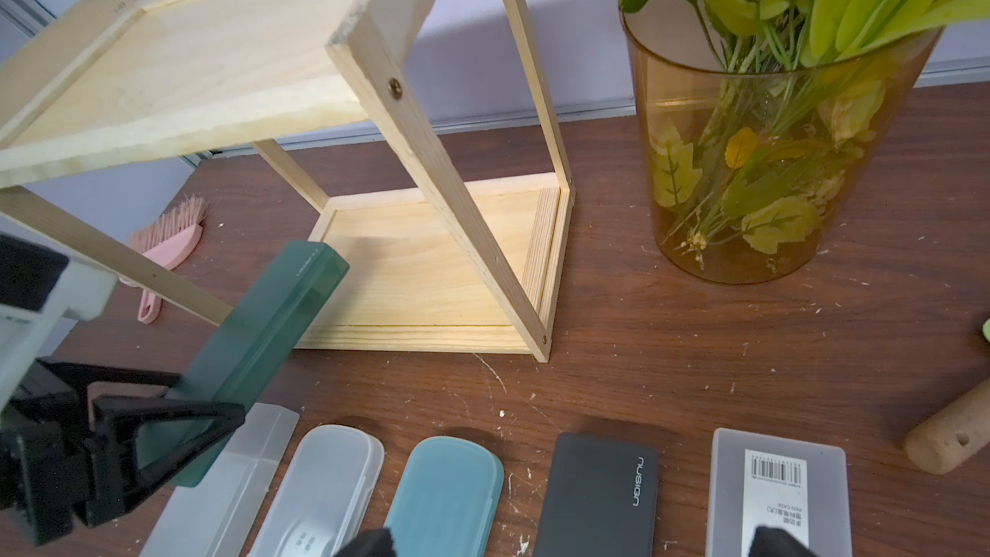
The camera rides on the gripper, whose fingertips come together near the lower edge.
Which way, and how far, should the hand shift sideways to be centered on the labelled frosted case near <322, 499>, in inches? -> left 7.3
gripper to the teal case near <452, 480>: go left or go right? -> left
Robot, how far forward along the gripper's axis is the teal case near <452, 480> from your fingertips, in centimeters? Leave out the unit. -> 14.6
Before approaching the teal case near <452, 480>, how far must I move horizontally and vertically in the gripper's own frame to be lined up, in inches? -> left 2.9 / down 5.1
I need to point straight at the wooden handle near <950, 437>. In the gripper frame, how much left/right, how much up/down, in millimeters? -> right 210 / down 51
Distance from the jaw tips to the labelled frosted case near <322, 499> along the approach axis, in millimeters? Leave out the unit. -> 155
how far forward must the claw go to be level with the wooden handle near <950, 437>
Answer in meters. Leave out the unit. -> 0.099
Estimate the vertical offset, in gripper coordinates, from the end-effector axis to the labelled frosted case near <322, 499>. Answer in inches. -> down 6.3
